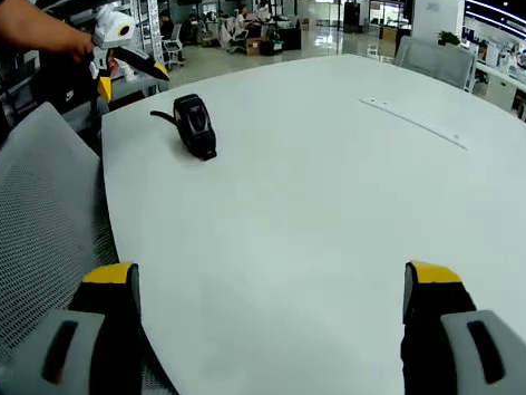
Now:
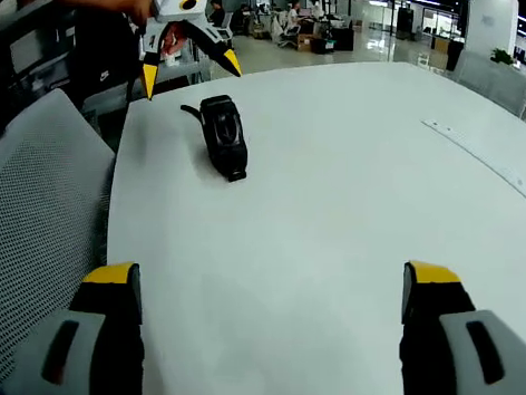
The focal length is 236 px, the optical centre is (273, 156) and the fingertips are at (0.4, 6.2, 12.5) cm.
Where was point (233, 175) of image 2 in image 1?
[206, 155]
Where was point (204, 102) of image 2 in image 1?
[177, 100]
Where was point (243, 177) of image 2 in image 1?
[214, 157]
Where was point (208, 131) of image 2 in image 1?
[183, 123]
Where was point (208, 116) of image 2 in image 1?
[182, 111]
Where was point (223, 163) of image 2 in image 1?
[198, 147]
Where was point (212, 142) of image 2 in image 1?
[187, 132]
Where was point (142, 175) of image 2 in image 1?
[129, 170]
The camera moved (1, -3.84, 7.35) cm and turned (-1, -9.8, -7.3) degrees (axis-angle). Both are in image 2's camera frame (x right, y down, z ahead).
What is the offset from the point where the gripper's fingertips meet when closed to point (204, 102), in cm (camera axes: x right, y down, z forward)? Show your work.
In image 1: (177, 100)
Lens distortion: too large to triangulate
Estimated depth ≈ 29.2 cm
Right of the camera ≈ -8.9 cm
Down from the camera ≈ -7.0 cm
Offset = (right, down, depth) - fingertips = (-8.9, -7.0, 29.2) - (0.4, 6.2, 12.5) = (-9.3, -13.2, 16.7) cm
Would closing now pinch that exact spot? no
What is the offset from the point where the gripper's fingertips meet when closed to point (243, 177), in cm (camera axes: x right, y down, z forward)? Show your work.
In image 1: (214, 157)
Lens distortion: small
With the camera's turn undone = (214, 157) rotated by (1, 9.8, 7.3) degrees = (256, 148)
Shift in y = 148 - 177 = -29 px
Pixels from centre = 148 - 156 = -8 px
Depth = (focal length * move down - pixels from centre * move ahead) / shift = (236 * (-3.84) - (-8) * 7.35) / (-29) = (-906.24 - (-58.8)) / (-29) = -847.44 / (-29) = 29.2 cm
Right of the camera = (x - centre x) * depth / focal length = (243 - 273) * 29.2 / 236 = -3.7 cm
Down from the camera = (y - centre y) * depth / focal length = (177 - 156) * 29.2 / 236 = 2.6 cm
Offset = (right, down, depth) - fingertips = (-3.7, 2.6, 29.2) - (0.4, 6.2, 12.5) = (-4.1, -3.6, 16.7) cm
Would closing now pinch that exact spot? no
